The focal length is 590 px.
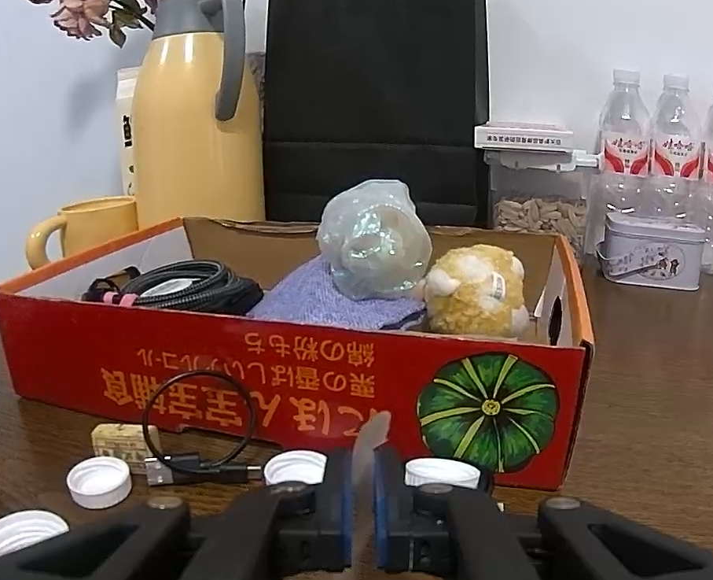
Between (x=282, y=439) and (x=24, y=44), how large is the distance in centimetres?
100.8

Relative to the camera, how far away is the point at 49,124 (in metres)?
0.92

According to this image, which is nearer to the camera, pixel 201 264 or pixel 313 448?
pixel 313 448

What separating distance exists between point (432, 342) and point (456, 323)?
0.243 feet

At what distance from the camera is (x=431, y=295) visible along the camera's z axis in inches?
12.10

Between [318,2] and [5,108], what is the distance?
717 millimetres

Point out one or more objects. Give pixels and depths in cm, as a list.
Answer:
- black paper bag [376, 91]: 62.0 cm

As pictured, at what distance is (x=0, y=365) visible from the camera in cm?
37.5

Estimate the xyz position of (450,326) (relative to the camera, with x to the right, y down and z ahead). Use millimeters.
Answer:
(49, 19, 306)

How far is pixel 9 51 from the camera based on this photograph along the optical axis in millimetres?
912

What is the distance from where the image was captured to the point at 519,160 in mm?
555

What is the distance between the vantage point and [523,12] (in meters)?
0.64

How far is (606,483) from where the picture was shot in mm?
243

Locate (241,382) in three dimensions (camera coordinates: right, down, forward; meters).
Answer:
(-0.053, 0.043, 0.265)

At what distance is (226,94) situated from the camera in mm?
522

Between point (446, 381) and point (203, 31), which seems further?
point (203, 31)

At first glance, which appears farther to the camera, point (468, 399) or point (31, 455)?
point (31, 455)

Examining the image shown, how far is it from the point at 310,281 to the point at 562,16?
0.51 meters
